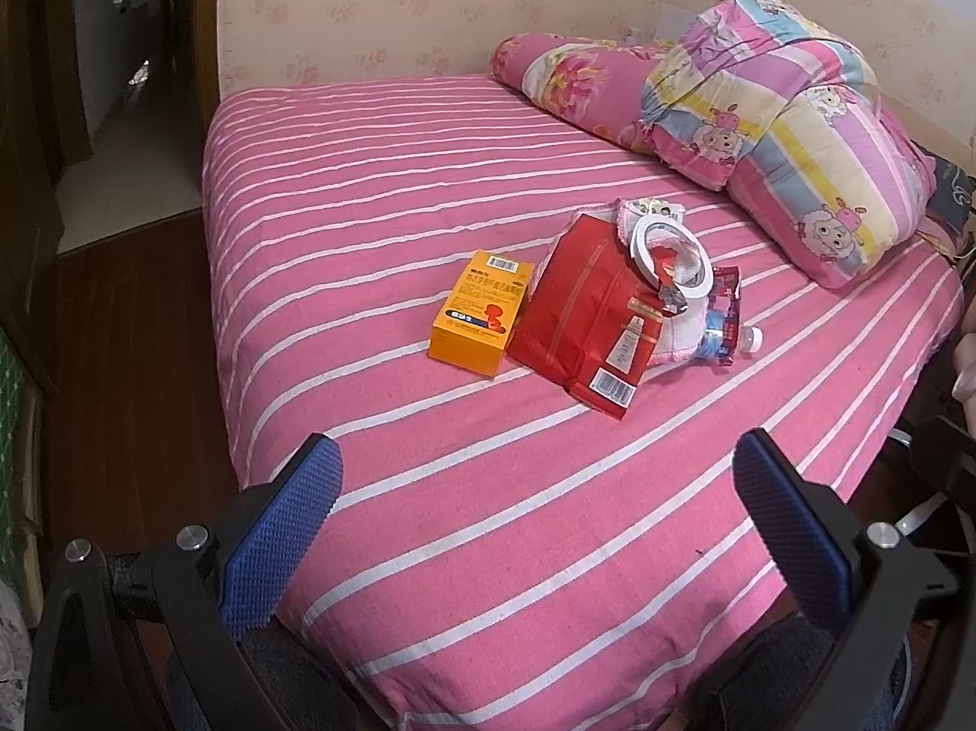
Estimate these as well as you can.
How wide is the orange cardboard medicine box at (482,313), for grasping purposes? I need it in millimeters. 73
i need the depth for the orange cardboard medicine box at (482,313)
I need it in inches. 18.5
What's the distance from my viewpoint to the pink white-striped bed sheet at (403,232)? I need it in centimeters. 63.5
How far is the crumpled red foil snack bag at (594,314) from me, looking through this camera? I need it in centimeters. 45.0
